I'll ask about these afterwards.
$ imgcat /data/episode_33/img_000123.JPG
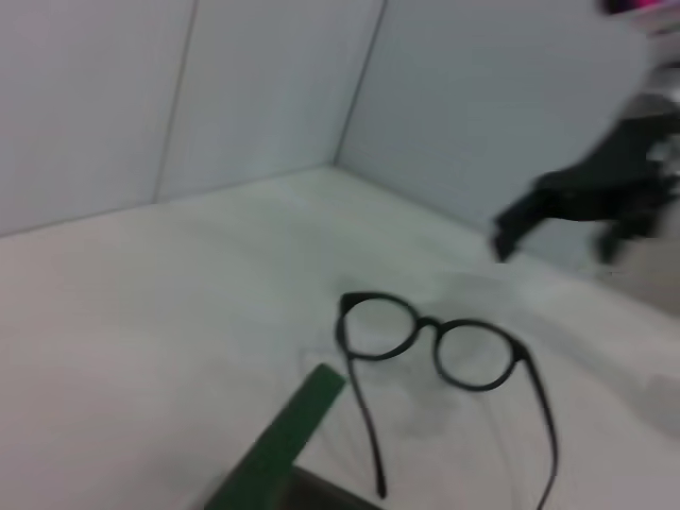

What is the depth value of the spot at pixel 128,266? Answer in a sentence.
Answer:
The image puts the spot at pixel 128,266 at a depth of 49.9 cm.
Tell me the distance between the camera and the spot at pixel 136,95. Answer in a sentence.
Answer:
The distance between the lens and the spot at pixel 136,95 is 52.0 cm.
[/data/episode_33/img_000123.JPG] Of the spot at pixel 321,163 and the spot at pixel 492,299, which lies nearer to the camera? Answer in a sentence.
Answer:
The nearer to the camera, of the spot at pixel 321,163 and the spot at pixel 492,299, is the spot at pixel 492,299.
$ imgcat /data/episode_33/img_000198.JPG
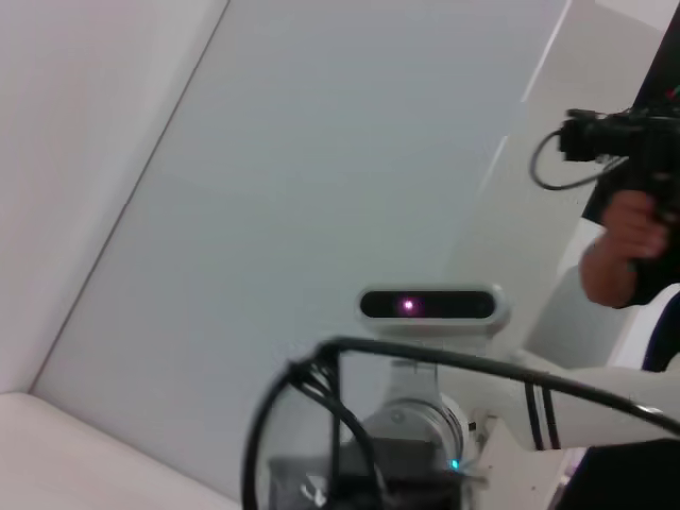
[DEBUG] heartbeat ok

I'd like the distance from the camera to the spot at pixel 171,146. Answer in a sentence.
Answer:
In camera coordinates, the spot at pixel 171,146 has a depth of 81.6 cm.
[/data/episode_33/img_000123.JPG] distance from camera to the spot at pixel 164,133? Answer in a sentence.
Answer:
The range from the camera to the spot at pixel 164,133 is 57.2 cm.
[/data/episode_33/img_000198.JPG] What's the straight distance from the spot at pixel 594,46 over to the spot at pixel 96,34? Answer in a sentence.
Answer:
A string stretched from the spot at pixel 594,46 to the spot at pixel 96,34 would measure 135.7 cm.
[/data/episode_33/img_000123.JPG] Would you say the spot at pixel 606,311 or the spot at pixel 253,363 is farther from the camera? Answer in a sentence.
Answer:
Of the two, the spot at pixel 606,311 and the spot at pixel 253,363, the farther is the spot at pixel 606,311.
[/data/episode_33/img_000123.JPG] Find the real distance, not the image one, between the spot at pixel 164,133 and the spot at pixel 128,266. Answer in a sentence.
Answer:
The real-world distance between the spot at pixel 164,133 and the spot at pixel 128,266 is approximately 13.8 cm.
